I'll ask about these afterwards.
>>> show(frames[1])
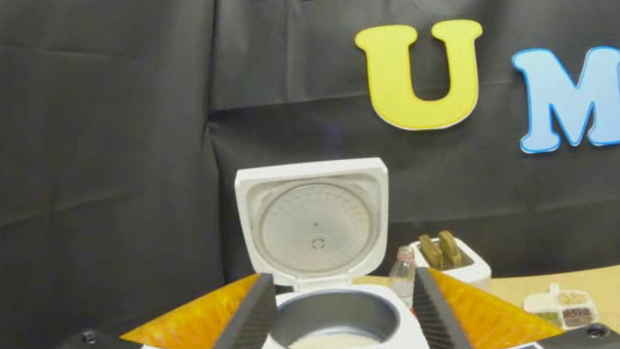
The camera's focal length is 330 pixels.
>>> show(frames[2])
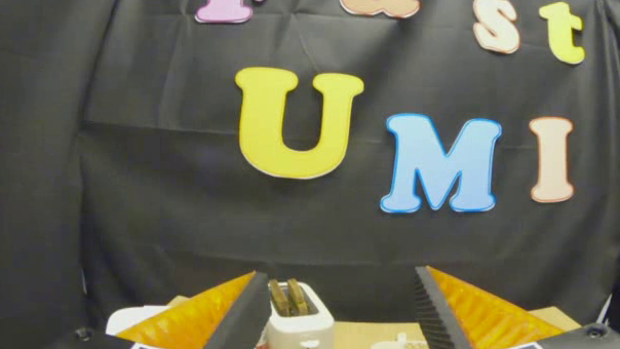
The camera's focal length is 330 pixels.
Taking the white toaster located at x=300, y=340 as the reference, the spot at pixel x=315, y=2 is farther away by 305 millimeters.
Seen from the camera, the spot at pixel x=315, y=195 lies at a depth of 912 millimeters.
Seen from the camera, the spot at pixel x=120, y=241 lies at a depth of 891 millimeters.
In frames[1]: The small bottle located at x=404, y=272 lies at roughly 617 millimeters from the camera.
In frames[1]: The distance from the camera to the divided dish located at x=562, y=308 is 503 millimeters.
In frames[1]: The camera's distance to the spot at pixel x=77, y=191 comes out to 669 millimeters.
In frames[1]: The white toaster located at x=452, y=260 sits 619 millimeters from the camera.
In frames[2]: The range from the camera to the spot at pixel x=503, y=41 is 832 millimeters.
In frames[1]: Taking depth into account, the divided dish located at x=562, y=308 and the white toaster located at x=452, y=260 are 306 millimeters apart.
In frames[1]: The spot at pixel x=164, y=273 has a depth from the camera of 874 millimeters.
